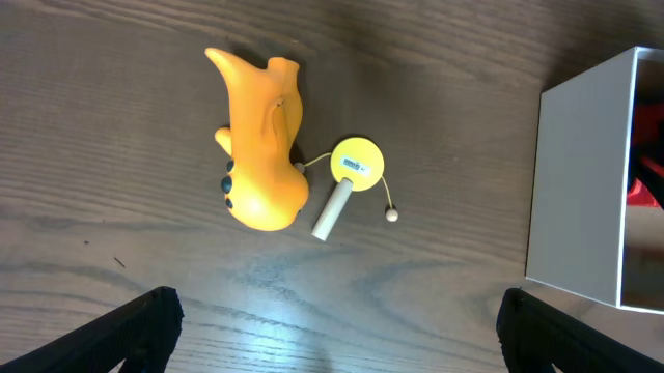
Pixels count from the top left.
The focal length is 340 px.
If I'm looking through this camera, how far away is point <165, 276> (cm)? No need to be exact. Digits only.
31
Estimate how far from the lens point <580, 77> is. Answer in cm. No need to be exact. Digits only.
28
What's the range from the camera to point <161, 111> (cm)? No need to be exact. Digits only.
32
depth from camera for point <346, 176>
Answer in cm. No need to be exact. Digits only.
31
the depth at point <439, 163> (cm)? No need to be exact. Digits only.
33
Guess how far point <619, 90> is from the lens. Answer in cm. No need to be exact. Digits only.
24
